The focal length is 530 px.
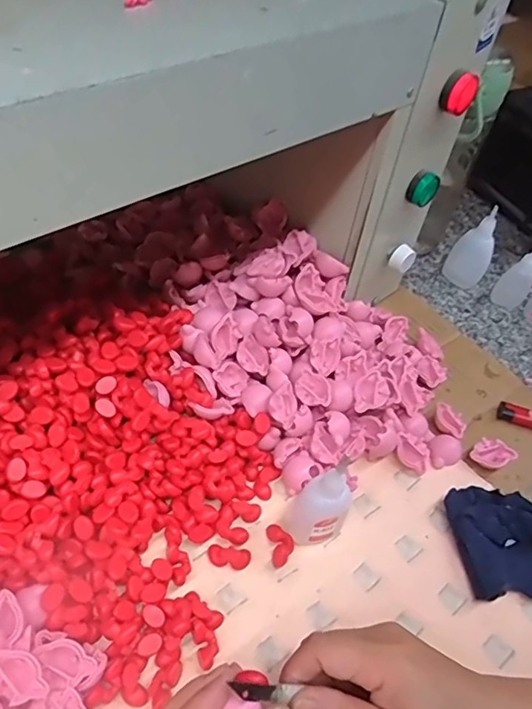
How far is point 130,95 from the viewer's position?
0.26 meters

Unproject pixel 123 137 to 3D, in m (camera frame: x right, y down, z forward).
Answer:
(-0.068, -0.101, 0.261)

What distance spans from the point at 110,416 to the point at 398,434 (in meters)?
0.24

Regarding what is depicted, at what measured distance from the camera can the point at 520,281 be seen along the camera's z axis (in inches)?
23.44

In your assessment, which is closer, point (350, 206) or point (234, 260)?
point (350, 206)

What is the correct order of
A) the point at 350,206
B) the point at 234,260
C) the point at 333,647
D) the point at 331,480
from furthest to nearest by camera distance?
the point at 234,260, the point at 350,206, the point at 331,480, the point at 333,647

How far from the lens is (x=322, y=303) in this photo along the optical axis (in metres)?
0.47

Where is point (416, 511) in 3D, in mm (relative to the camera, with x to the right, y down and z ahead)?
(122, 129, 430)

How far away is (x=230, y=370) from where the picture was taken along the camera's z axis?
44.4 cm

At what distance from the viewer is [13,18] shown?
0.28 metres

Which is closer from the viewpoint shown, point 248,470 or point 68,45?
point 68,45

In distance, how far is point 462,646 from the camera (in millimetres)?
362

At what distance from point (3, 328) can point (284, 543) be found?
0.905 feet

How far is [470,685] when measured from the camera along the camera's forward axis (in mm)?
273

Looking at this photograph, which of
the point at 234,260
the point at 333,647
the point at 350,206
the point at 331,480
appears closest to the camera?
the point at 333,647

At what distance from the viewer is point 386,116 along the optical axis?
1.294 feet

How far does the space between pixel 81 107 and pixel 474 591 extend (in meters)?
0.39

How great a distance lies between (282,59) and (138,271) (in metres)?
0.26

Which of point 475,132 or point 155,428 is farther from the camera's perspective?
point 475,132

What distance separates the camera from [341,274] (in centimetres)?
48.7

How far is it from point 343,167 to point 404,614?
334 mm

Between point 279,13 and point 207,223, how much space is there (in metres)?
0.23

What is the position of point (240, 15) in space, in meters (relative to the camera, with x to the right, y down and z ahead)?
(-0.015, -0.190, 0.324)
